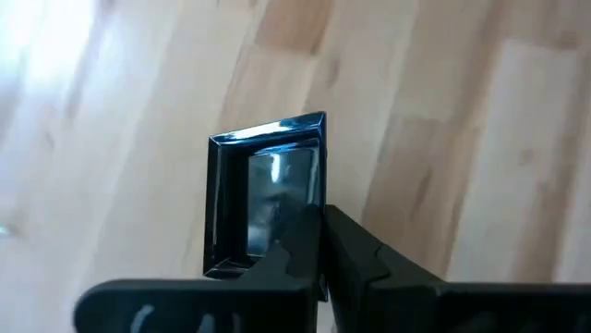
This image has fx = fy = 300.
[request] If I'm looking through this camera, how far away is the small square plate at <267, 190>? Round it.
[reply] About 5 inches from the camera.
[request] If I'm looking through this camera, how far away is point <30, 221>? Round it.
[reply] About 7 inches from the camera.
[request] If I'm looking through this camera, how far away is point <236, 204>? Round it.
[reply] About 5 inches from the camera.
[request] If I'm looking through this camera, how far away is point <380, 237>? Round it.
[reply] About 6 inches from the camera.
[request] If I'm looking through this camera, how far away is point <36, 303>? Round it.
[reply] About 6 inches from the camera.
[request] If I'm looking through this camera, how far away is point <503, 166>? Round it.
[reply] About 5 inches from the camera.
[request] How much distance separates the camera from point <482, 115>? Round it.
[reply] Point <482, 115> sits about 6 inches away.
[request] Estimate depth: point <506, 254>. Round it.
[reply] It's roughly 5 inches from the lens.
